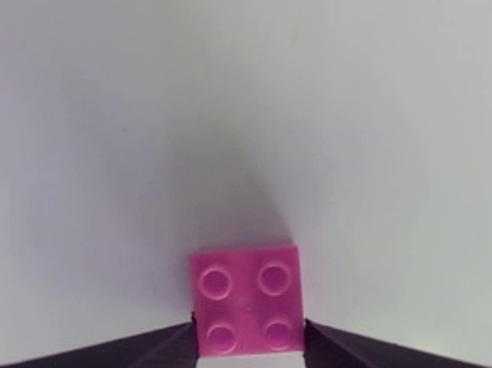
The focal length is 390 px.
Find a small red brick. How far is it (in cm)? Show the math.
Position in the image: (248, 290)
Opposite edges: (242, 246), (251, 354)
Size in the image = √((251 − 242)² + (354 − 246)²) = 108 px
Actual size ≈ 3.4 cm
Depth = focal length × actual size / size in the image = 390 × 3.4 / 108 = 12.3 cm
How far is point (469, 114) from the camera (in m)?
0.120
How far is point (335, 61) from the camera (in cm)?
12.1
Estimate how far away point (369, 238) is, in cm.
12.4
